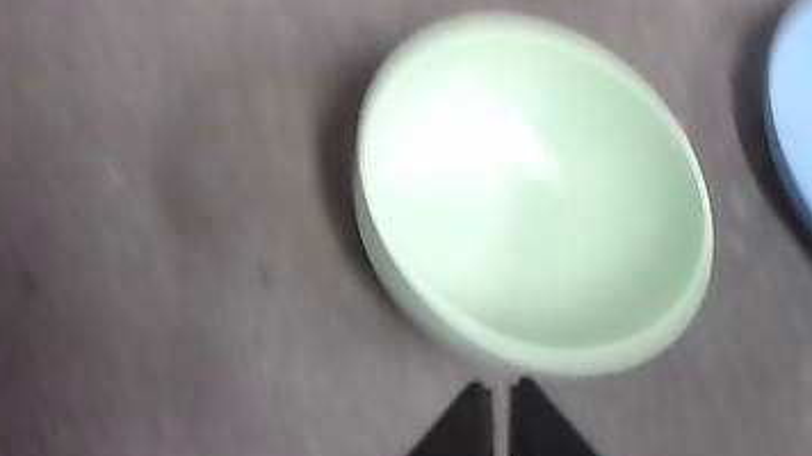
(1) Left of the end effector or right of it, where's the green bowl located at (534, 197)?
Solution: Right
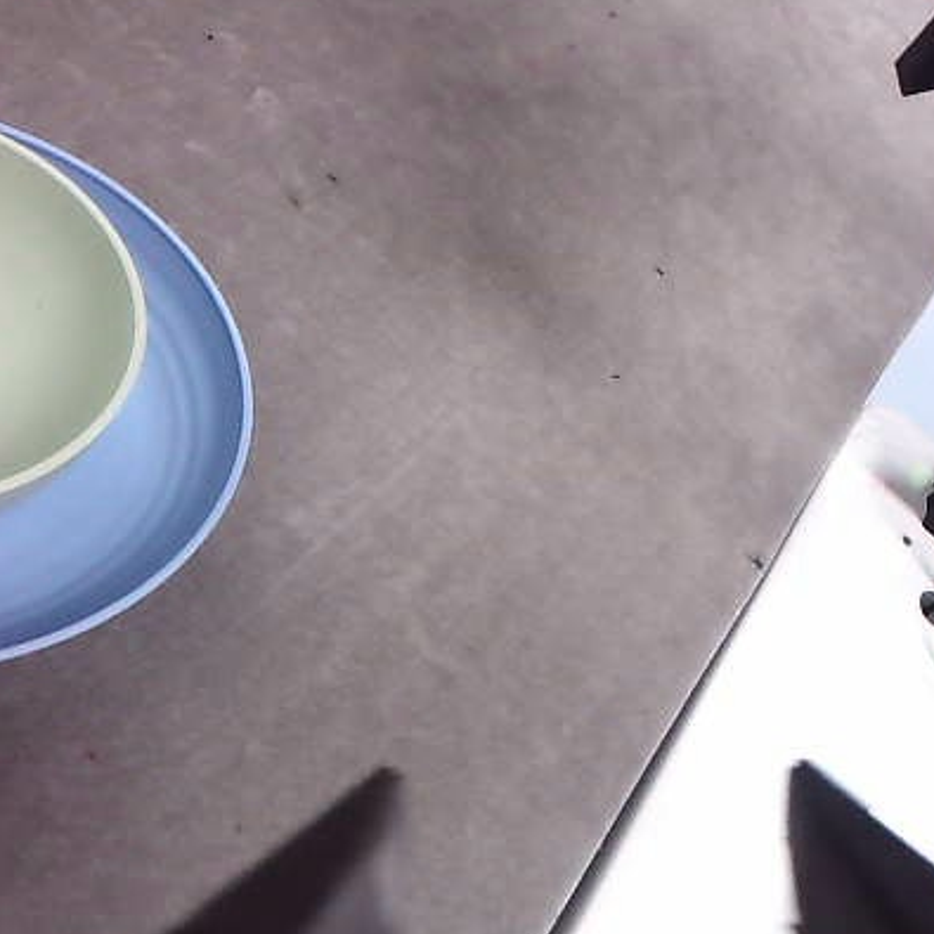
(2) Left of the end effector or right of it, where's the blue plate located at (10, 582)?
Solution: Left
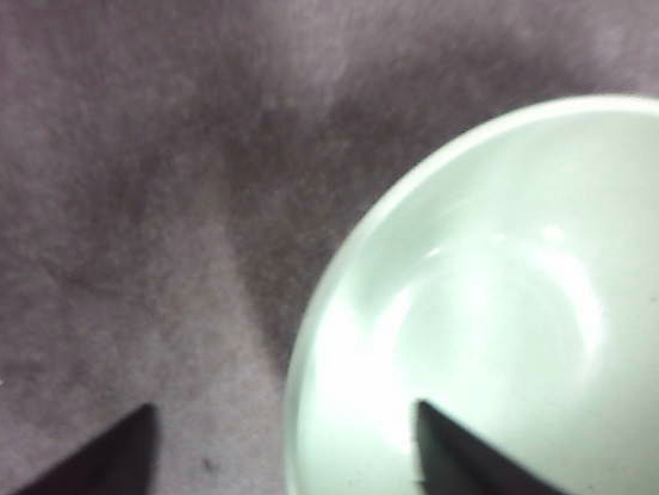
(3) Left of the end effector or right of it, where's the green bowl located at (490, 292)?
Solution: Right
